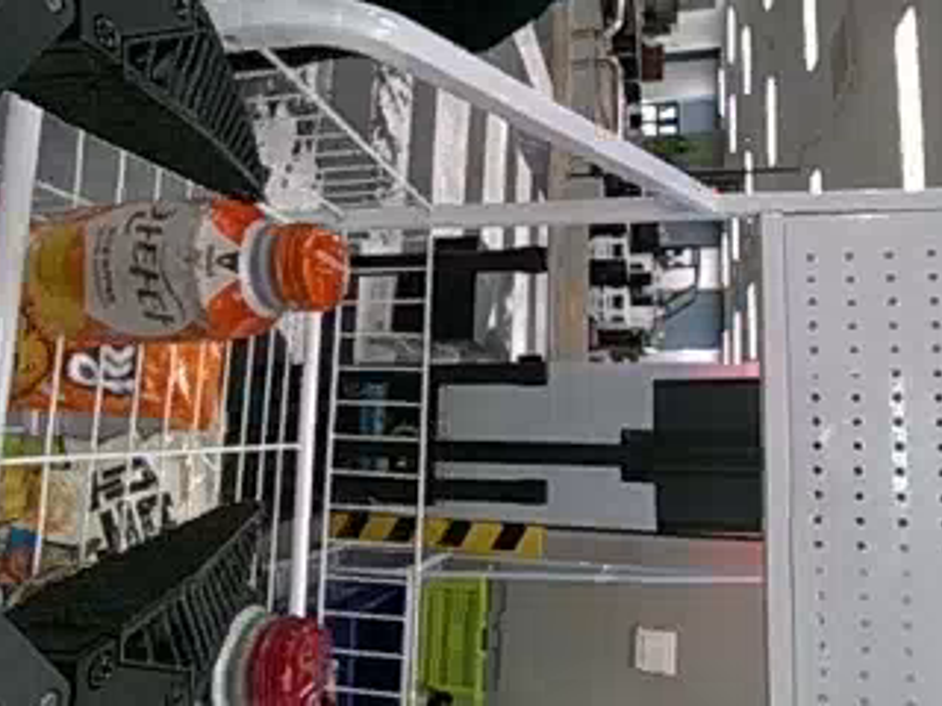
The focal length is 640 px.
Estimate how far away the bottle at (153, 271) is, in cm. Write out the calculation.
True size ~ 13.6 cm
Edge pixels: (23, 277), (347, 264)
Apparent size = sqrt((347 - 23)**2 + (277 - 264)**2) = 324 px
Distance = focal length * true size / apparent size = 640 * 13.6 / 324 = 26.9 cm
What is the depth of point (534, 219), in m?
0.465
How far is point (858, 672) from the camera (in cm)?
40.1
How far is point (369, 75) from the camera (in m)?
2.515
